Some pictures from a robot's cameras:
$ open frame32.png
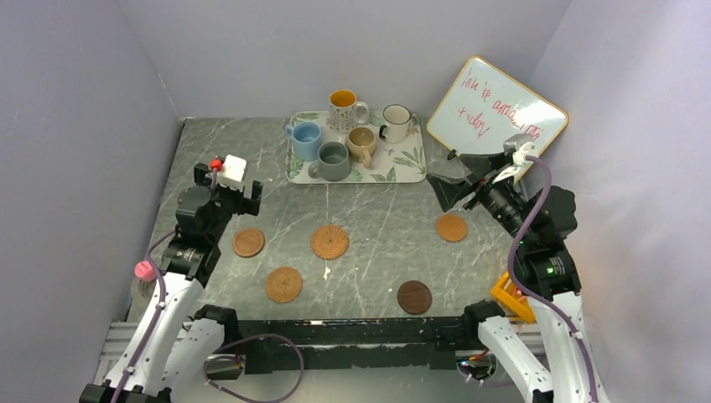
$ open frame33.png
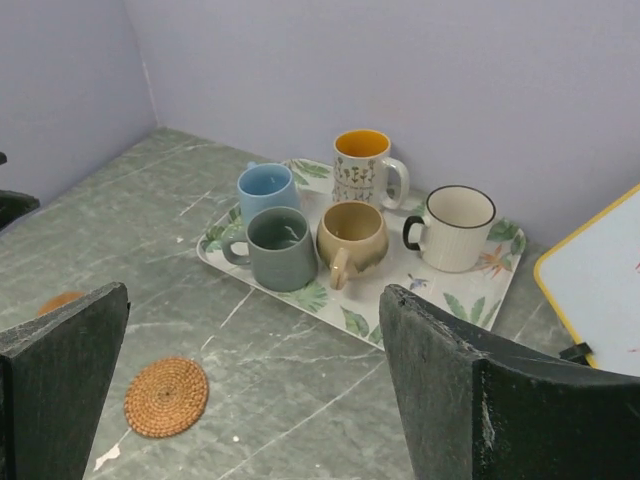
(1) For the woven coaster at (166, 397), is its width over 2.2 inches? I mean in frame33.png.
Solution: yes
